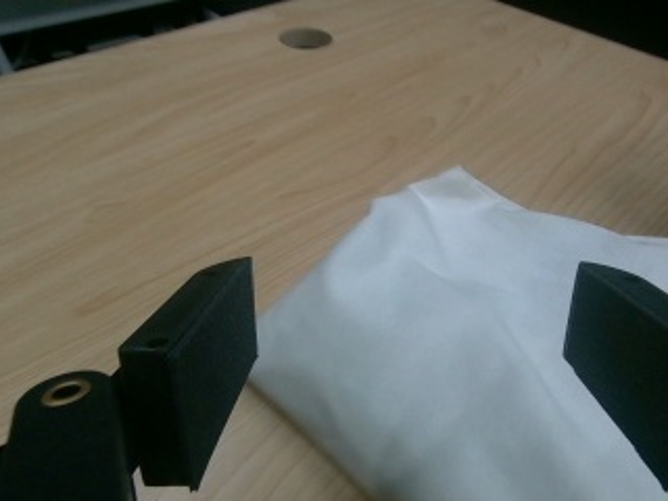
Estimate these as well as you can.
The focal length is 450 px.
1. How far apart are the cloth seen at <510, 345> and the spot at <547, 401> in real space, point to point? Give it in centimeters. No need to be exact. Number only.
2
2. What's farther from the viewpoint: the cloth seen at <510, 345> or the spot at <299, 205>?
spot at <299, 205>
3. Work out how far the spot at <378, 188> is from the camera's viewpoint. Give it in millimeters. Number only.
276
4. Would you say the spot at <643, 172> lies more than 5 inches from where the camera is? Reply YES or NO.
YES
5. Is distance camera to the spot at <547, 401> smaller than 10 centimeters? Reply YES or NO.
NO
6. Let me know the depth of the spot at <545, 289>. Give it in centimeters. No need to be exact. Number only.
19
